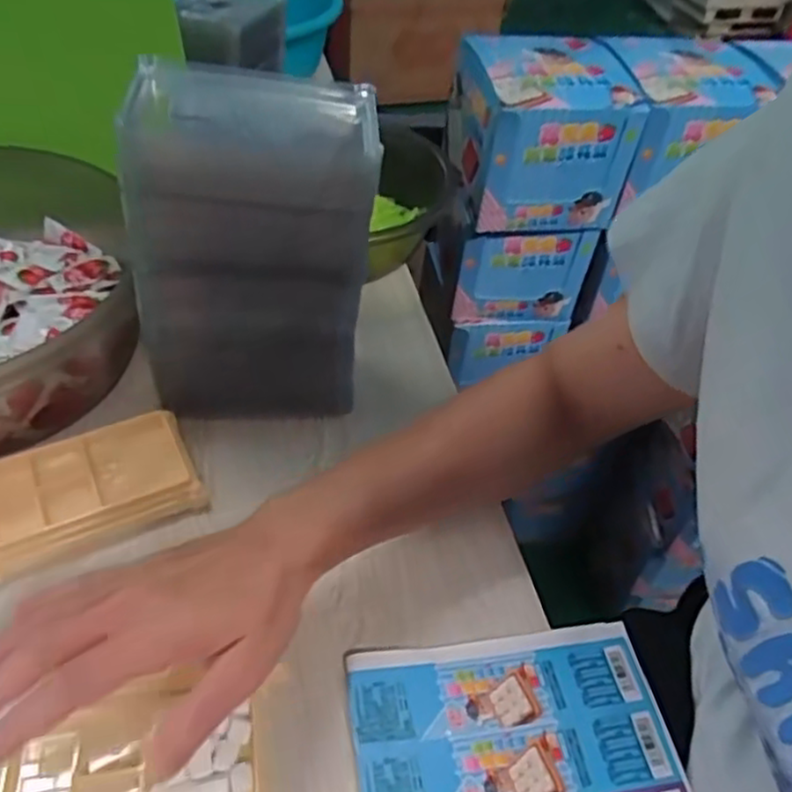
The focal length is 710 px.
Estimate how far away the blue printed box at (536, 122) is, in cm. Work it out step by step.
Edges: (448, 110), (649, 110)
True span ≈ 20.3 cm
Apparent span = 649 - 448 = 201 px
Distance = focal length · true span / apparent span = 710 · 20.3 / 201 = 71.7 cm
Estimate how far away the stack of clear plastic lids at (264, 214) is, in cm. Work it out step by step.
Edges: (248, 70), (248, 415)
True span ≈ 23.2 cm
Apparent span = 415 - 70 = 345 px
Distance = focal length · true span / apparent span = 710 · 23.2 / 345 = 47.7 cm
